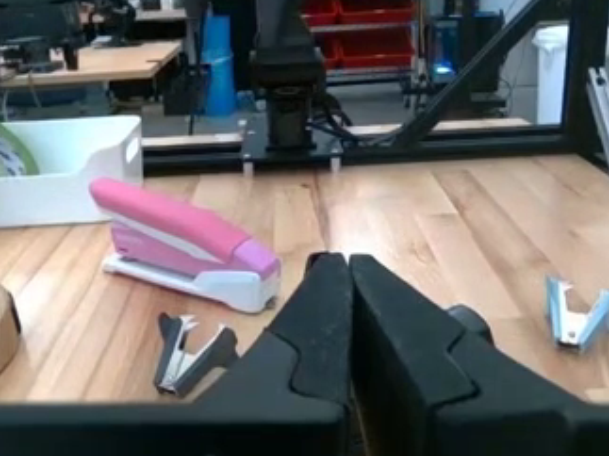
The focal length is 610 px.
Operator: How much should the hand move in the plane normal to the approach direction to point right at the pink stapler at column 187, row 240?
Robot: Left by 9.4 centimetres, down by 14.7 centimetres.
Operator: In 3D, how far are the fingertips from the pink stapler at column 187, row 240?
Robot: 37.1 centimetres.
